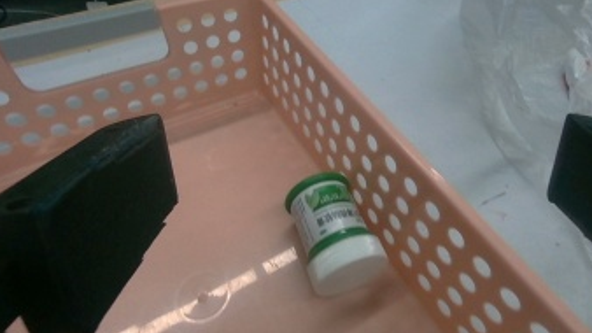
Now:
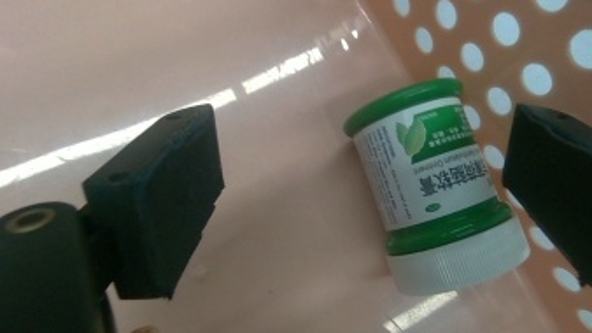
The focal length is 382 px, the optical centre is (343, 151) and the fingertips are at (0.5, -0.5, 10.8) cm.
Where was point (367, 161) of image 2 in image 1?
[295, 220]
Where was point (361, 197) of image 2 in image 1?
[301, 252]
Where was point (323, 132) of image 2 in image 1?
[279, 218]
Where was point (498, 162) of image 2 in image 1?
[375, 218]
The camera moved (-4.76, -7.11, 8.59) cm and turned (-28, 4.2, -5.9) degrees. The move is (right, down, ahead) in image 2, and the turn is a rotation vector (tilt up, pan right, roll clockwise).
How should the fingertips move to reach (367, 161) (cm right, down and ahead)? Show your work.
Same point in image 1: (295, 220)
Lens distortion: small
Without the rotation = (295, 220) rotated by (28, -4.2, 5.9) degrees = (266, 21)
Disparity in y = 21 − 161 = -140 px
Pixels from centre = 21 − 151 = -130 px
Depth = (focal length × move down − pixels from centre × move ahead) ÷ disparity = (382 × (-7.11) − (-130) × 8.59) ÷ (-140) = (-2716.02 − (-1116.7)) ÷ (-140) = -1599.32 ÷ (-140) = 11.4 cm
Right of the camera = (x − centre x) × depth ÷ focal length = (367 − 343) × 11.4 ÷ 382 = 0.7 cm
Down from the camera = (y − centre y) × depth ÷ focal length = (161 − 151) × 11.4 ÷ 382 = 0.3 cm
From the fingertips = (right, down, depth) − fingertips = (0.7, 0.3, 11.4) − (0.5, -0.5, 10.8) = (0.2, 0.8, 0.6) cm
Would the fingertips close on that exact spot? yes
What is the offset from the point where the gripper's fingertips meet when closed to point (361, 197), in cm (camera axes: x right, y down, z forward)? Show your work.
Same point in image 1: (301, 252)
Lens distortion: small
Without the rotation = (301, 252) rotated by (28, -4.2, 5.9) degrees = (272, 55)
Disparity in y = 55 − 197 = -142 px
Pixels from centre = 55 − 151 = -96 px
Depth = (focal length × move down − pixels from centre × move ahead) ÷ disparity = (382 × (-7.11) − (-96) × 8.59) ÷ (-142) = (-2716.02 − (-824.64)) ÷ (-142) = -1891.38 ÷ (-142) = 13.3 cm
Right of the camera = (x − centre x) × depth ÷ focal length = (361 − 343) × 13.3 ÷ 382 = 0.6 cm
Down from the camera = (y − centre y) × depth ÷ focal length = (197 − 151) × 13.3 ÷ 382 = 1.6 cm
From the fingertips = (right, down, depth) − fingertips = (0.6, 1.6, 13.3) − (0.5, -0.5, 10.8) = (0.1, 2.1, 2.5) cm
Would the fingertips close on that exact spot? no
